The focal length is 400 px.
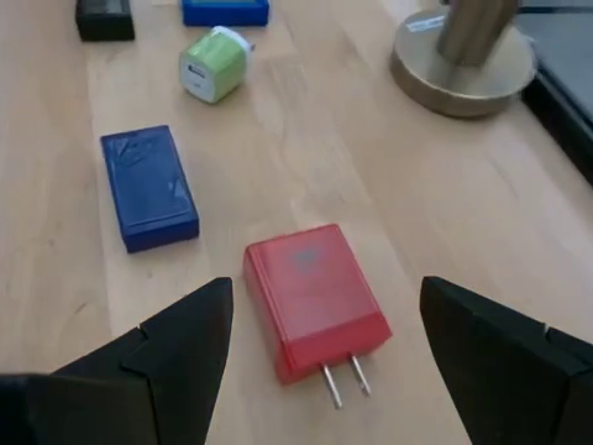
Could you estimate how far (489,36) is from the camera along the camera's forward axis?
0.823ft

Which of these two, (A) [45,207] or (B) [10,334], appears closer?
(B) [10,334]

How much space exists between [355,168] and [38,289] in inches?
6.68

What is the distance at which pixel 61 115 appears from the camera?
0.22 m

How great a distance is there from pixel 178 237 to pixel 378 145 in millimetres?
134

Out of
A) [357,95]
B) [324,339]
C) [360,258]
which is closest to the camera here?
[324,339]

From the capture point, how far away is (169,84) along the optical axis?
243 millimetres

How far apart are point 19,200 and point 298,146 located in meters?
0.15

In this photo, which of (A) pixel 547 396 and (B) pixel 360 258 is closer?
(A) pixel 547 396

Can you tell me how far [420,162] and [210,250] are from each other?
0.457 ft

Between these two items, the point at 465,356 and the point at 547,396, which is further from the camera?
the point at 465,356

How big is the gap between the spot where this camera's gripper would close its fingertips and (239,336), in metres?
0.07

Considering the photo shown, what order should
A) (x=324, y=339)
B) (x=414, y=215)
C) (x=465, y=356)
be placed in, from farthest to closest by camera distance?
(x=414, y=215) > (x=324, y=339) > (x=465, y=356)

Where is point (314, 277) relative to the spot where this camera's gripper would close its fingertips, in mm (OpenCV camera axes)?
(-1, 3, 50)

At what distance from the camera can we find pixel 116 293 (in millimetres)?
170

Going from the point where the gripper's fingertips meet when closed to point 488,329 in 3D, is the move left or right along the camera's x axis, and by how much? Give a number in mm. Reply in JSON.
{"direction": "right", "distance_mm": 28}

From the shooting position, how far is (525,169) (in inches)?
10.21

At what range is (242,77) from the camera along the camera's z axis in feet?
0.80

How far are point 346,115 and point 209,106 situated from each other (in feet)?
0.28

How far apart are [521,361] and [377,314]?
0.09 m

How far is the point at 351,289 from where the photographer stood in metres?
0.16

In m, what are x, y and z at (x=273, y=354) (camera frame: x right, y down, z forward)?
(-0.009, 0.051, 0.155)

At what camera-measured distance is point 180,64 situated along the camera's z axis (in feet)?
0.75

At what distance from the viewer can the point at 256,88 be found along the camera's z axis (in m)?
0.26

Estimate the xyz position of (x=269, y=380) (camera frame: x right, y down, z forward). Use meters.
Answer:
(-0.011, 0.065, 0.163)

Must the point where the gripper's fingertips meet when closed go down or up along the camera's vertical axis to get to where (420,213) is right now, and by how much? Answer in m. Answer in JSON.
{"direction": "up", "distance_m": 0.024}

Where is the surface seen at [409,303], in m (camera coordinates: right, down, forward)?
(0.054, 0.039, 0.193)
